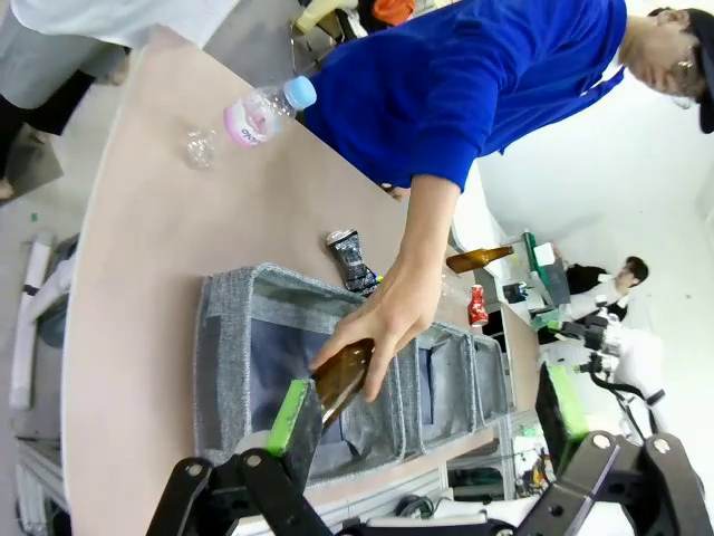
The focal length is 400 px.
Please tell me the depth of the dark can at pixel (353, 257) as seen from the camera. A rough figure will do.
Approx. 63 centimeters

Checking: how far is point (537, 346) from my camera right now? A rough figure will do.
Approx. 260 centimeters

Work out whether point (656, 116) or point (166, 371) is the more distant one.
Point (656, 116)

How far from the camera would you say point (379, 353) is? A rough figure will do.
Approx. 41 centimeters

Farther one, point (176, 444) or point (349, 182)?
Point (349, 182)

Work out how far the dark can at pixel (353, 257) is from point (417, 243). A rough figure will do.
Approx. 22 centimeters

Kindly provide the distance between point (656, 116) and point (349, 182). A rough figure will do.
Approx. 304 centimeters

